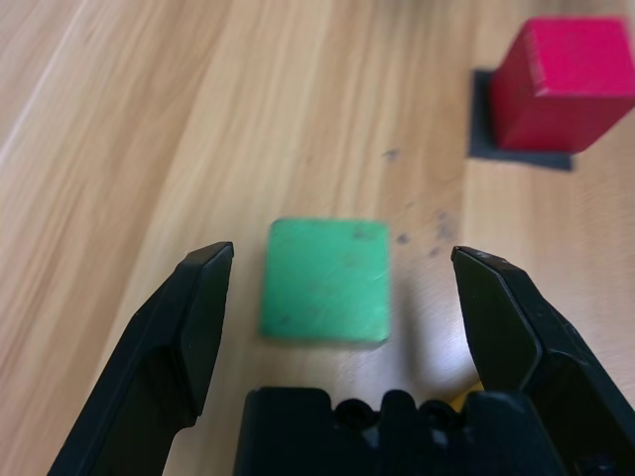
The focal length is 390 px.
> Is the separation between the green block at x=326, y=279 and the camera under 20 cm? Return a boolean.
True
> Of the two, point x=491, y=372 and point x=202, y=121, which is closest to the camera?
point x=491, y=372
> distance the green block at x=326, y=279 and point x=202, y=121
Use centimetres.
11.7
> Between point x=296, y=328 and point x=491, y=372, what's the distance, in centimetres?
5.4
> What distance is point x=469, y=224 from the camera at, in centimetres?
16.9
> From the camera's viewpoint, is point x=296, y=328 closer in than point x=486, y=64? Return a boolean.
True
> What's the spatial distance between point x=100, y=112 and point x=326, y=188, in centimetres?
12.3
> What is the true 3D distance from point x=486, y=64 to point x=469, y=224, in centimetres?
9.2
